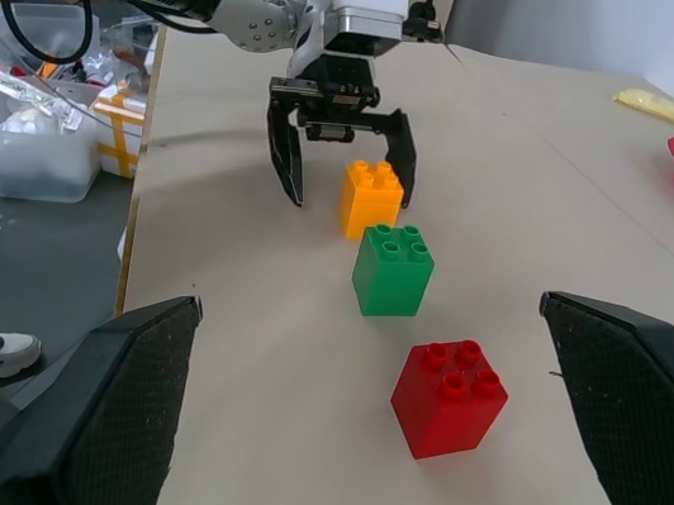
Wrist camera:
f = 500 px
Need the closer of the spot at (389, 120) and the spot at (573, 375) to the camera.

the spot at (573, 375)

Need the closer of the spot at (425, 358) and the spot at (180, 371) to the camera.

the spot at (180, 371)

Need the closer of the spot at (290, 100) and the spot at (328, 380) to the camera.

the spot at (328, 380)

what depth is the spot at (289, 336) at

248 millimeters

